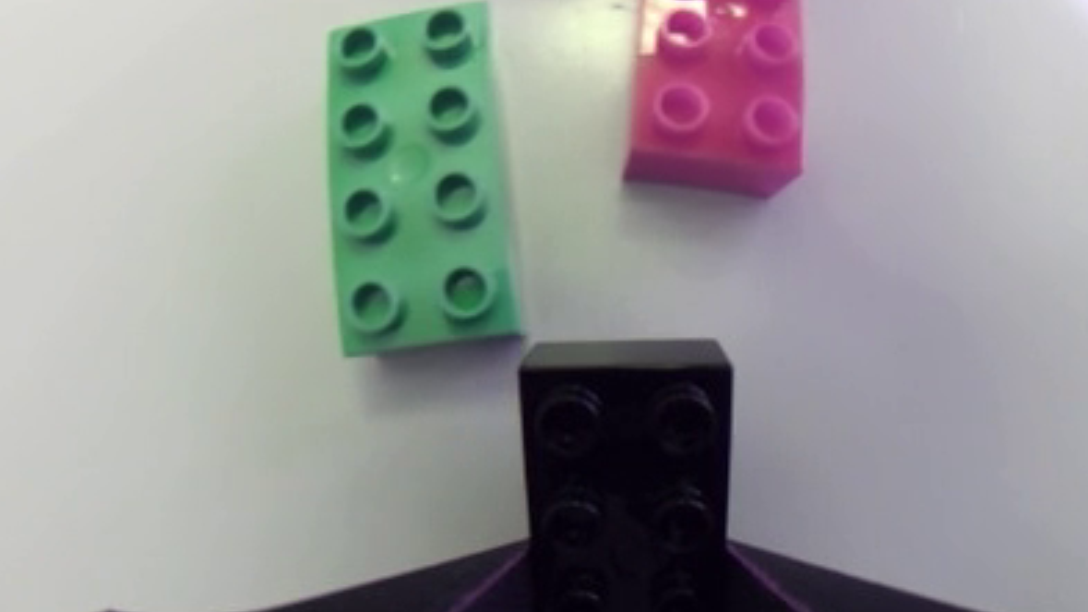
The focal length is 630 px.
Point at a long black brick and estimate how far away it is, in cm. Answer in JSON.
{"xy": [629, 516], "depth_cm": 9.7}
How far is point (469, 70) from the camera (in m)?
0.097
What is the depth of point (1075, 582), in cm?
13.6
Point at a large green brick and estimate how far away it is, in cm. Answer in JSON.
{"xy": [424, 175], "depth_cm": 9.8}
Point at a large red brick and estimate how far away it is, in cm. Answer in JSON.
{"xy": [715, 62], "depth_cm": 10.1}
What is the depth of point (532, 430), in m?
0.095
